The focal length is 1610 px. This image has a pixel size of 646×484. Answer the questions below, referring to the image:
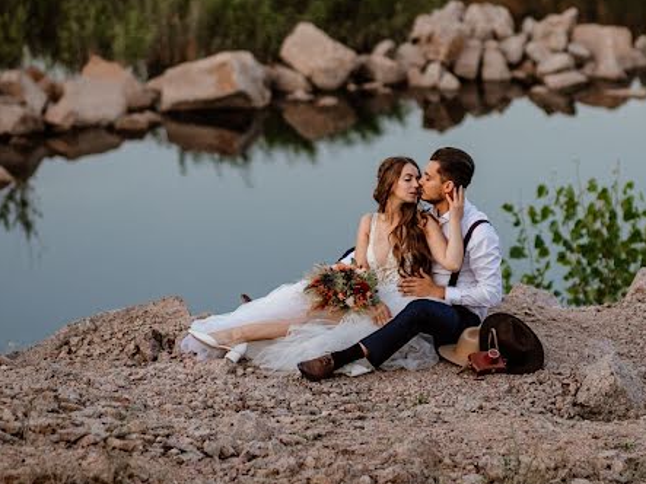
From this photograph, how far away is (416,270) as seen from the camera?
29.6 feet

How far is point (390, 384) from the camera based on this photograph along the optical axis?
8.62m

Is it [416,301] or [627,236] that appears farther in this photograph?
[627,236]

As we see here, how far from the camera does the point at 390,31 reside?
66.4ft

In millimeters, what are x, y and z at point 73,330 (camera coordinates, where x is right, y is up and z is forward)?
(-1571, -555, 10391)

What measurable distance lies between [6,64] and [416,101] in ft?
15.8

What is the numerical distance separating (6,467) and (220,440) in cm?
117

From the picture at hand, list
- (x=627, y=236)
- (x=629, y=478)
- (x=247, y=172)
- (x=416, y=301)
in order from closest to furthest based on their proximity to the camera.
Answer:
(x=629, y=478) < (x=416, y=301) < (x=627, y=236) < (x=247, y=172)

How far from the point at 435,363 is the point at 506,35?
11.5m

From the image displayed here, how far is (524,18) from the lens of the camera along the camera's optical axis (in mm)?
21172

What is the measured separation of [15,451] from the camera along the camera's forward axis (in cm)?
691

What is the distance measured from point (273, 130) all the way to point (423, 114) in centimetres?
172

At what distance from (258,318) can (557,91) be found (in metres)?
10.3

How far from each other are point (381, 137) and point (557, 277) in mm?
5259

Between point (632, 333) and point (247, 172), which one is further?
point (247, 172)

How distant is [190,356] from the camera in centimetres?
920

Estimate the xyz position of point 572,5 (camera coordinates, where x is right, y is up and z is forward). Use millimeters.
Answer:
(3416, 3250, 21872)

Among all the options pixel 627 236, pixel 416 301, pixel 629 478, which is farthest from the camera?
pixel 627 236

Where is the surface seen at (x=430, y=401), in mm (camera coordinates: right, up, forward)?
(555, -821, 8323)

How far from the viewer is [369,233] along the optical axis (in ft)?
30.2

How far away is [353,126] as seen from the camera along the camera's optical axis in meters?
17.7

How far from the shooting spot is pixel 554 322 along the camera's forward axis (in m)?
9.62

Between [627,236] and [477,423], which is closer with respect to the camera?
[477,423]
